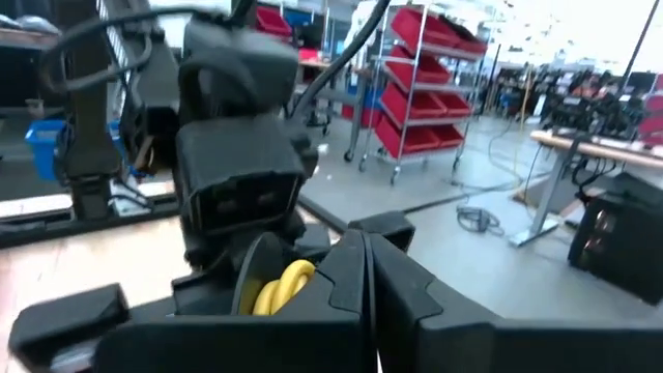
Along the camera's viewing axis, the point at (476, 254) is 7ft out.
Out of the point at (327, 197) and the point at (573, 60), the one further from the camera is the point at (573, 60).
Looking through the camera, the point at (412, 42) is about 9ft away.
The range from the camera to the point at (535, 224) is 8ft.
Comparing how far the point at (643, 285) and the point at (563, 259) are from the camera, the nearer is the point at (643, 285).
